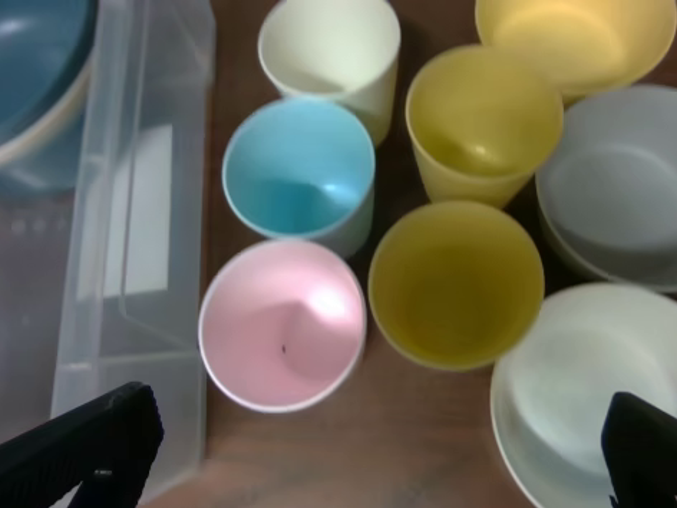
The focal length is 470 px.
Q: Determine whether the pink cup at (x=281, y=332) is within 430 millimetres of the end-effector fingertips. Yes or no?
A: yes
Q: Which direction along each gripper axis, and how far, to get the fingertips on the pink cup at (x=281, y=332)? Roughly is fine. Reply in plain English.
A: It's 58 millimetres left, 90 millimetres down and 169 millimetres forward in the gripper's frame.
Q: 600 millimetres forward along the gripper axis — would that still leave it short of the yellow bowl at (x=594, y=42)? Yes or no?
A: no
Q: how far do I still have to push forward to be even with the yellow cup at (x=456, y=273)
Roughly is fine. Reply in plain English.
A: About 173 millimetres.
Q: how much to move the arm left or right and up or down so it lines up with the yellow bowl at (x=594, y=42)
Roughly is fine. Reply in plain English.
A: Just 154 millimetres right and 73 millimetres up.
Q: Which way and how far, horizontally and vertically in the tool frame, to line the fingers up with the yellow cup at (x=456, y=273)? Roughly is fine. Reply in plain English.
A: It's 47 millimetres right and 51 millimetres down.
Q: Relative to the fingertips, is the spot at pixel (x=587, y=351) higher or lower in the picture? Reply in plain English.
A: The spot at pixel (x=587, y=351) is higher in the picture.
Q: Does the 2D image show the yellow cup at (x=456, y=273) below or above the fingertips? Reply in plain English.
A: The yellow cup at (x=456, y=273) appears above the fingertips in the 2D image.
